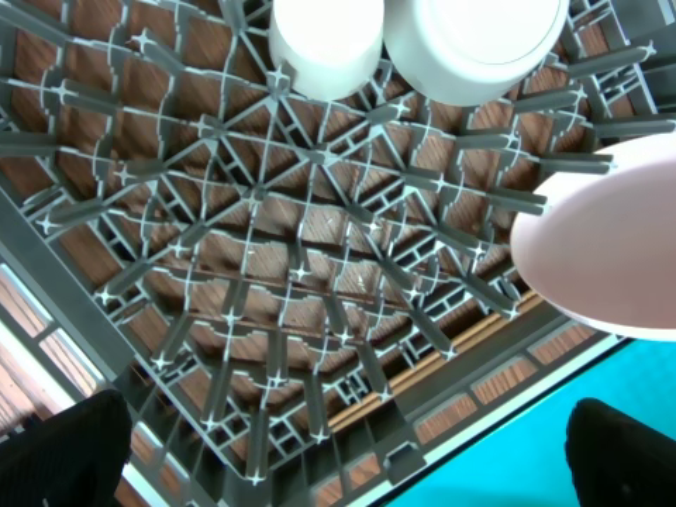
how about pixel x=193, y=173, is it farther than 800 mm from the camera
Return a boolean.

false

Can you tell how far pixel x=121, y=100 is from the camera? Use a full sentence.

In camera coordinates, pixel x=121, y=100 has a depth of 333 mm.

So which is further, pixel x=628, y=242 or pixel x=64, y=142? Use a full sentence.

Comparing pixel x=628, y=242 with pixel x=64, y=142, the object at greater depth is pixel x=64, y=142.

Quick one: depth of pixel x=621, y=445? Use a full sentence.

Measured from the camera, pixel x=621, y=445 is 76 mm away.

